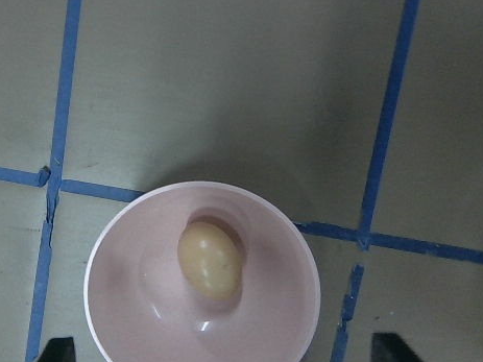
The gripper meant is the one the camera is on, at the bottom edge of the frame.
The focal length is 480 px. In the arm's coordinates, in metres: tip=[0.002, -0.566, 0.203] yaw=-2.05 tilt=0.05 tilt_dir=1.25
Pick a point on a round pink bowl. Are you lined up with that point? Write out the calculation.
Round pink bowl: pixel (194, 351)
Going straight down, the gripper lands at: (211, 223)
Offset right in the picture ≈ -0.013 m
Offset up in the picture ≈ -0.097 m
Picture right, in the arm's axes = (cos(yaw), sin(yaw)) = (cos(-2.05), sin(-2.05)) = (-0.461, -0.887)
Picture up, in the arm's axes = (-sin(yaw), cos(yaw)) = (0.887, -0.461)
Move = offset right × picture right + offset up × picture up = -0.013 × (-0.461, -0.887) + (-0.097) × (0.887, -0.461) = (-0.080, 0.056) m
New position = tip + move = (0.002, -0.566) + (-0.080, 0.056) = (-0.078, -0.510) m
Length of the move = √((-0.080)² + 0.056²) = 0.098 m
Lined up (within 0.02 m)? 0.098 ≥ 0.02, so no
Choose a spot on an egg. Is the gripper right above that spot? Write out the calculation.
Egg: pixel (211, 257)
Going straight down, the gripper lands at: (211, 223)
Offset right in the picture ≈ 0.000 m
Offset up in the picture ≈ -0.022 m
Picture right, in the arm's axes = (cos(yaw), sin(yaw)) = (cos(-2.05), sin(-2.05)) = (-0.461, -0.887)
Picture up, in the arm's axes = (-sin(yaw), cos(yaw)) = (0.887, -0.461)
Move = offset right × picture right + offset up × picture up = 0.000 × (-0.461, -0.887) + (-0.022) × (0.887, -0.461) = (-0.020, 0.010) m
New position = tip + move = (0.002, -0.566) + (-0.020, 0.010) = (-0.018, -0.556) m
Length of the move = √((-0.020)² + 0.010²) = 0.022 m
Lined up (within 0.02 m)? 0.022 ≥ 0.02, so no
